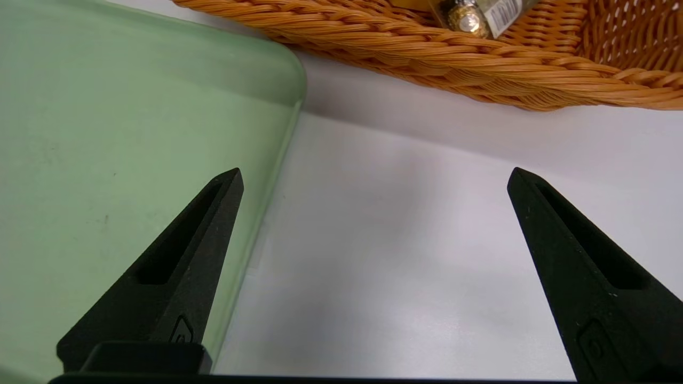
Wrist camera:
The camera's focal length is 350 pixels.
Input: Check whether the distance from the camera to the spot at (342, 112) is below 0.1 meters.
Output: no
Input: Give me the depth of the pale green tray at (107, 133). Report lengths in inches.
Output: I'd say 9.9 inches.
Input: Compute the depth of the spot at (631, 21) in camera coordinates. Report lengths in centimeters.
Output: I'd estimate 20.4 centimeters.
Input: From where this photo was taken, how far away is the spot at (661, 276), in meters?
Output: The depth is 0.221 meters.
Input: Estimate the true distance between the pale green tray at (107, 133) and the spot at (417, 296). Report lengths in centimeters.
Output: About 24.9 centimeters.
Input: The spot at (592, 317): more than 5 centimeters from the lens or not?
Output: yes
